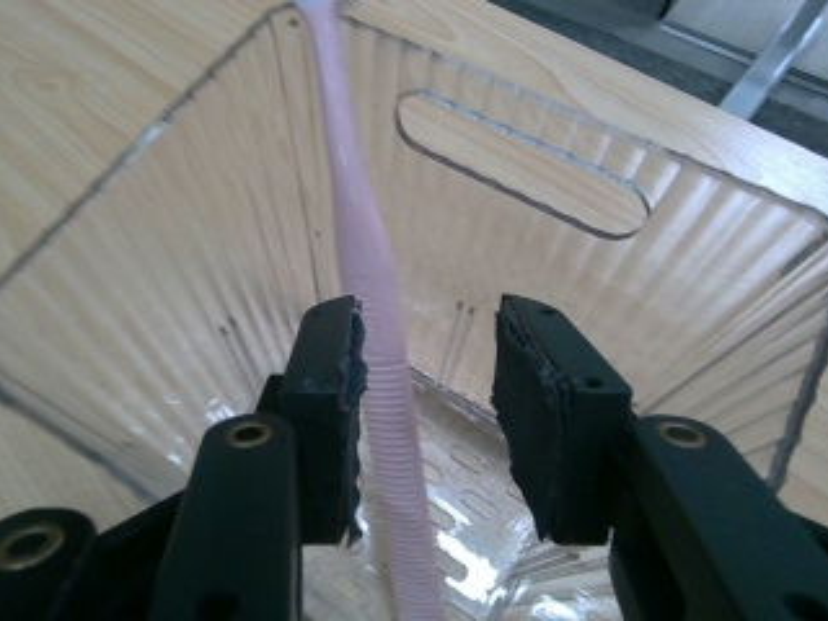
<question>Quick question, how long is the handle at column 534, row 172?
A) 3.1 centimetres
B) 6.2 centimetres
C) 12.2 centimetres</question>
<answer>C)</answer>
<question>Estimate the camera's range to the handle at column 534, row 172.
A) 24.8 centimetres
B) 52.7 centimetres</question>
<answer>A)</answer>
